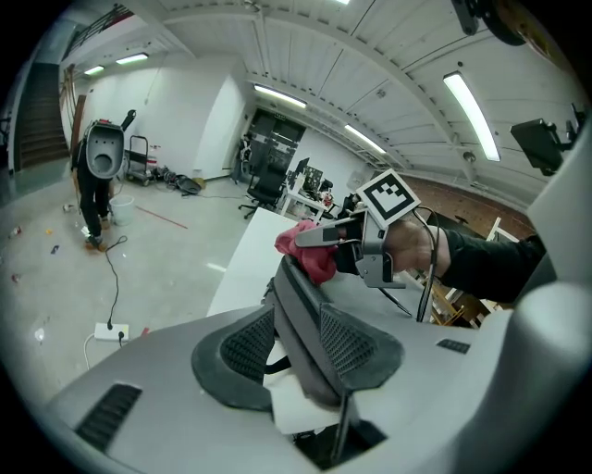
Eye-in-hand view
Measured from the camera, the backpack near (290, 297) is 0.22 m away.
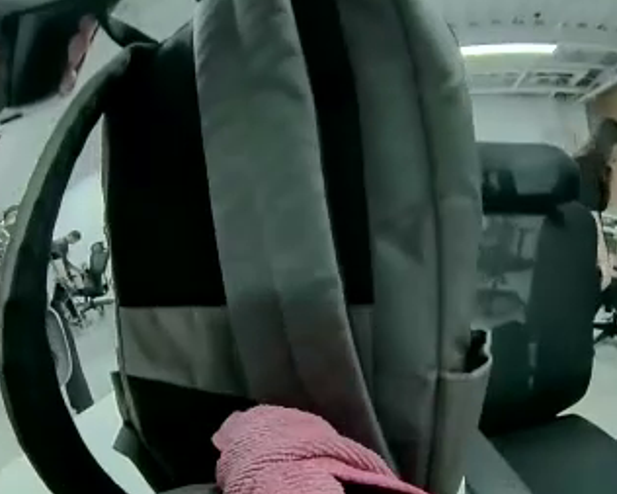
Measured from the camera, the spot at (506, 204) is 0.66 m away.
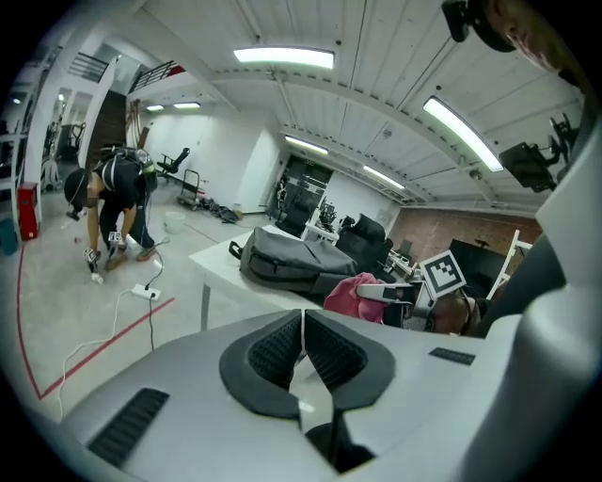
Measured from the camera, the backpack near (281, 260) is 0.41 m away.
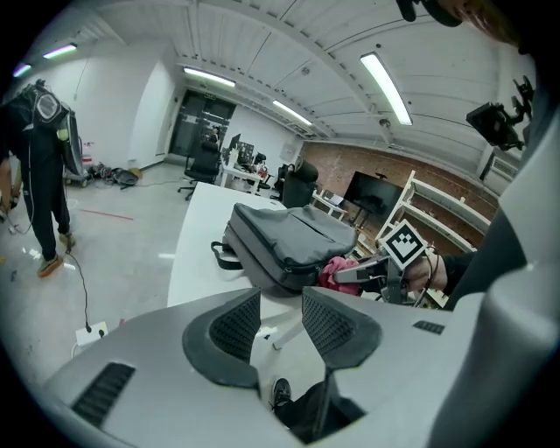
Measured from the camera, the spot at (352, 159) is 3.28 m away.
